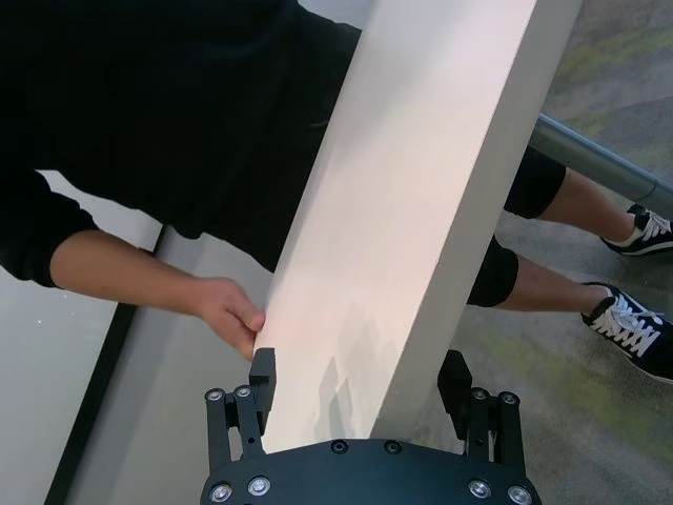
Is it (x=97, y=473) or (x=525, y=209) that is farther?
(x=97, y=473)

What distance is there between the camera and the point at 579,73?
127.8 centimetres

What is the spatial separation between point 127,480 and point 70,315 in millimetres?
572

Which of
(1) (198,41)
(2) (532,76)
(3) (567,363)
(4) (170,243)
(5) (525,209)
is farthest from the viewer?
(4) (170,243)

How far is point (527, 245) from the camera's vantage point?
1.23m

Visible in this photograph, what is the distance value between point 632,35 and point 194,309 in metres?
1.37

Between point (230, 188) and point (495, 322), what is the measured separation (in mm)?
985

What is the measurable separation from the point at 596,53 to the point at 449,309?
149.2 cm

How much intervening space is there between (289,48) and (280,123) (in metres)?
0.09

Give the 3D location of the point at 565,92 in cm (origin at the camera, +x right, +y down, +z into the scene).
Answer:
(74.9, -52.8, 131.1)

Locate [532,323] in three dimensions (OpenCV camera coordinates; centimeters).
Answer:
(54.4, 18.1, 111.2)

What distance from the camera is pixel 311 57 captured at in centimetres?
53.5

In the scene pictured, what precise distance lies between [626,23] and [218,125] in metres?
1.29

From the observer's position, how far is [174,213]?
22.47 inches

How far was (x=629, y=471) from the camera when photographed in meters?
0.77

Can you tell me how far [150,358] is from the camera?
1289 millimetres

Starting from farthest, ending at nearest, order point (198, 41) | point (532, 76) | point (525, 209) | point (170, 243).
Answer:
point (170, 243) → point (525, 209) → point (198, 41) → point (532, 76)

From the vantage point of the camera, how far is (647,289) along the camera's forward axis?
2.820 feet

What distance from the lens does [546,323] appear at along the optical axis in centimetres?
107.1

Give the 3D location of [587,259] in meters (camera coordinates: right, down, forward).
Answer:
(0.638, 0.006, 1.022)

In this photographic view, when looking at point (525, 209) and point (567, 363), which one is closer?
point (525, 209)

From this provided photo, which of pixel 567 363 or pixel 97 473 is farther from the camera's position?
pixel 97 473

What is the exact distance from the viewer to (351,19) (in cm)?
132.6
